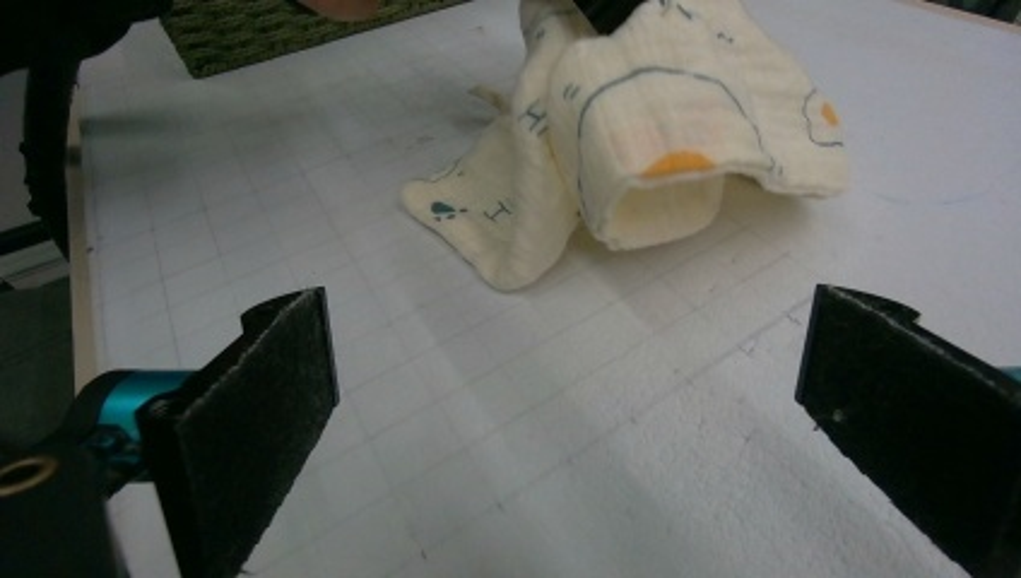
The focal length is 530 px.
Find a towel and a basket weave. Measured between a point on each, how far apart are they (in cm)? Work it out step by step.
Towel: at (668, 104), depth ~ 16.2 cm
Basket weave: at (227, 34), depth ~ 33.8 cm
Gap across the image ~ 25.6 cm
Depth gap = 33.8 - 16.2 = 17.6 cm
Straight-line distance = sqrt(gap across the image**2 + depth gap**2) = sqrt(25.6**2 + 17.6**2) = 31.1 cm
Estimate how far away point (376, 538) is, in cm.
14.1
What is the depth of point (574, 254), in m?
0.21
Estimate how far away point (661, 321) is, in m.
0.18
